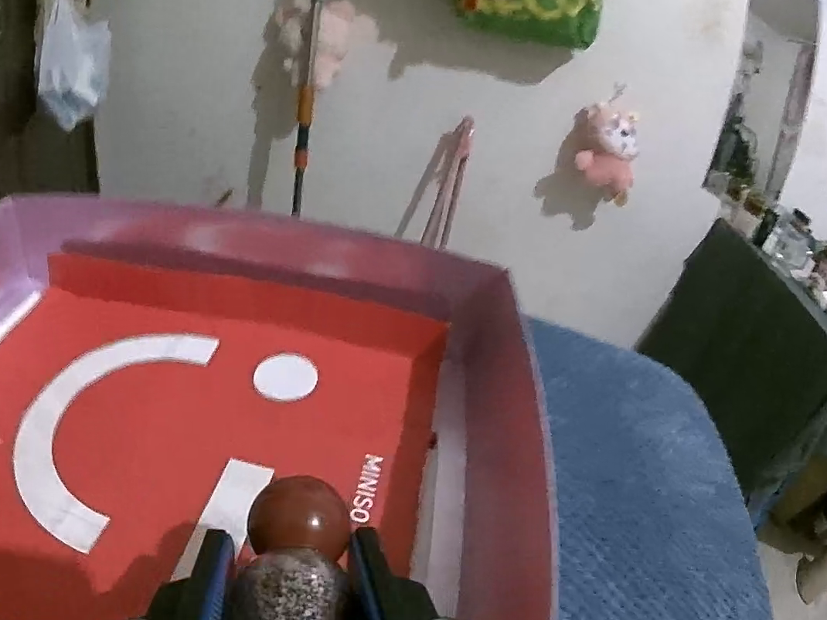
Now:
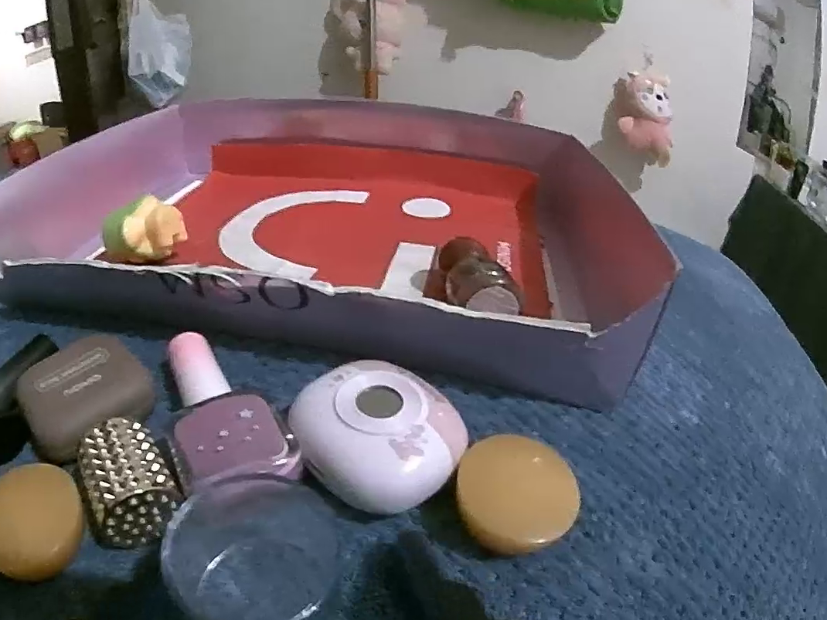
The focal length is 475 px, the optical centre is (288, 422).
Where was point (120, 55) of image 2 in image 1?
[33, 68]
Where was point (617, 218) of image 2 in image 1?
[528, 525]
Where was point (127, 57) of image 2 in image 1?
[38, 72]
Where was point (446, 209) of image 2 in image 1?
[312, 380]
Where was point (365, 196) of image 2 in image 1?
[212, 349]
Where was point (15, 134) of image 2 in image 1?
out of view
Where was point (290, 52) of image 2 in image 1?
[225, 62]
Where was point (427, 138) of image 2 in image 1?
[303, 264]
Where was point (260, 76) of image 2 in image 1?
[191, 86]
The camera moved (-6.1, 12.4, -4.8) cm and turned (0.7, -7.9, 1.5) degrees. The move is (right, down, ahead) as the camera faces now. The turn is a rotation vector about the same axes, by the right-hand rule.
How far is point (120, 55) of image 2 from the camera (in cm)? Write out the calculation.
Same point in image 1: (33, 68)
Lens distortion: too large to triangulate
Estimated depth: about 73.7 cm
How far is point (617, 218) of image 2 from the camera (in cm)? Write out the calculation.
Same point in image 1: (528, 525)
Lens distortion: too large to triangulate
Estimated depth: about 16.3 cm
